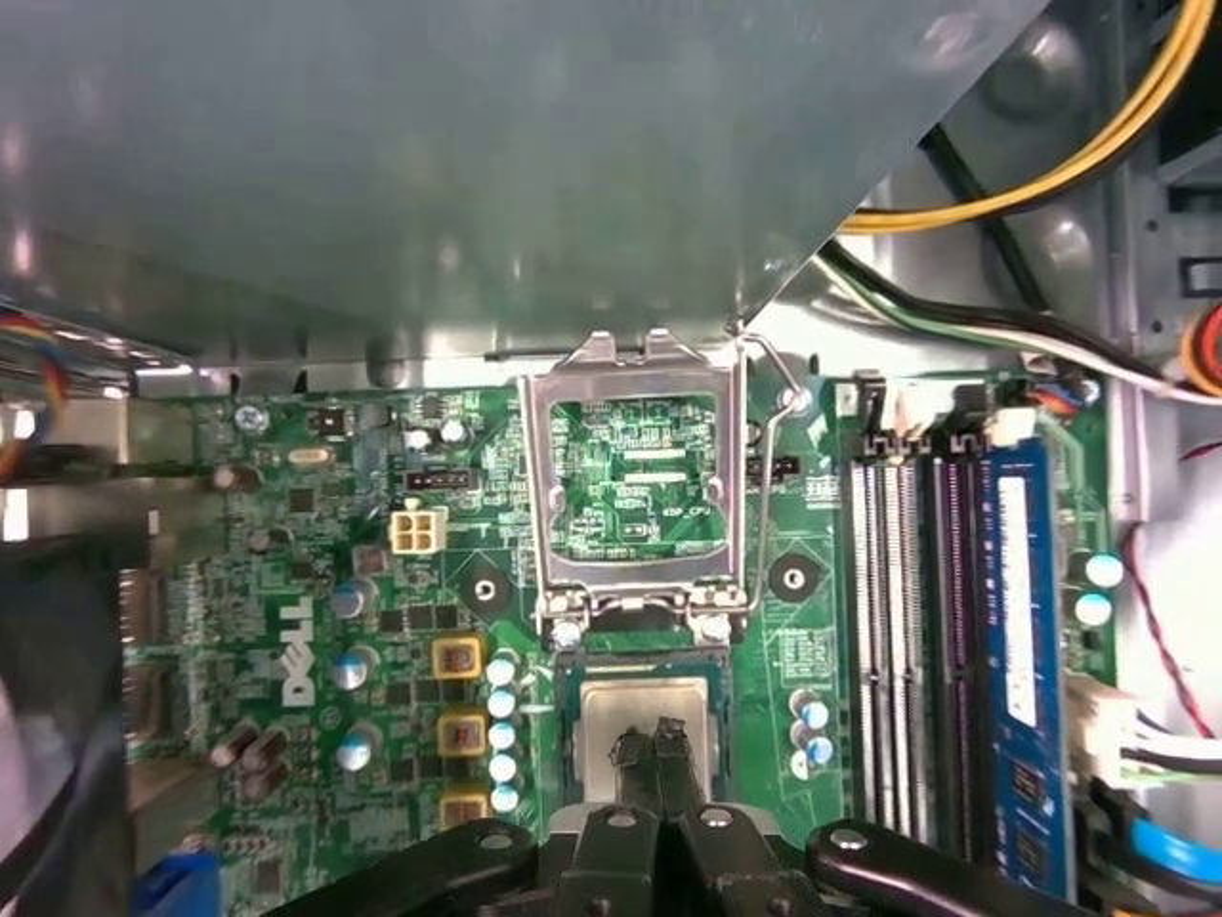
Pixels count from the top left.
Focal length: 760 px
Query: how wide would u say the square metal-framed socket is
Result: The square metal-framed socket: about 4.8cm.
